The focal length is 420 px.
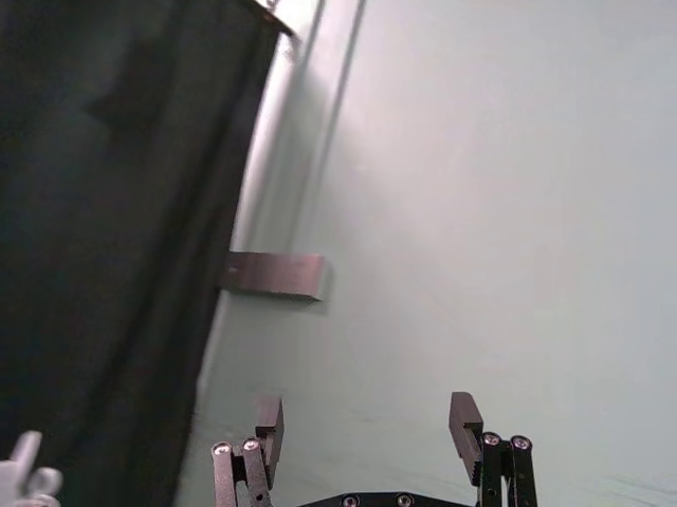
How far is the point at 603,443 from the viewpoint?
55.4cm

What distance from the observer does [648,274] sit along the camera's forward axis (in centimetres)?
58.8

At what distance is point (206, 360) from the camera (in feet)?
2.983

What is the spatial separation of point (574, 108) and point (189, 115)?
0.770 meters

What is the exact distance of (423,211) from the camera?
0.787 meters

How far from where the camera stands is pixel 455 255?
73.3 cm

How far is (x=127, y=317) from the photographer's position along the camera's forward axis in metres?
0.829

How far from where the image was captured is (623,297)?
0.595 meters

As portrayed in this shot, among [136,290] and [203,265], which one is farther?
[203,265]

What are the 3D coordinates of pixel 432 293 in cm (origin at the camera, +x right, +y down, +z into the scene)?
(16.6, 6.8, 73.2)

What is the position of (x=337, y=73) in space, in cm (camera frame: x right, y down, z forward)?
(0.1, -43.8, 100.3)

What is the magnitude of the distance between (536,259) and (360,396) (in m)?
0.378

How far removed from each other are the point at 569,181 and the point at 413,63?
1.415 feet

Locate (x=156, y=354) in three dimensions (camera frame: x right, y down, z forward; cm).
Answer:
(-37.5, 20.7, 85.5)

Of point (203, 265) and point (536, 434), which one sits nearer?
point (536, 434)

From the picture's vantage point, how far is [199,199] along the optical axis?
93.3 centimetres

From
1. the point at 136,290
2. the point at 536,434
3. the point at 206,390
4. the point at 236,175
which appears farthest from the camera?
the point at 236,175

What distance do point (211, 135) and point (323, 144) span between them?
0.259 meters

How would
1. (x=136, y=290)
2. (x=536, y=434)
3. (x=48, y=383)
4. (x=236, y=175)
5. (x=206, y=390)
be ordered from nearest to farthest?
(x=536, y=434) → (x=48, y=383) → (x=136, y=290) → (x=206, y=390) → (x=236, y=175)

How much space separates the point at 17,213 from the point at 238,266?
0.403 meters

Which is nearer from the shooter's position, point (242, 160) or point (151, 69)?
point (151, 69)

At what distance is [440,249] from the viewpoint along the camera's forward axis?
749 millimetres

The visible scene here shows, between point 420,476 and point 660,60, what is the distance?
0.769 metres
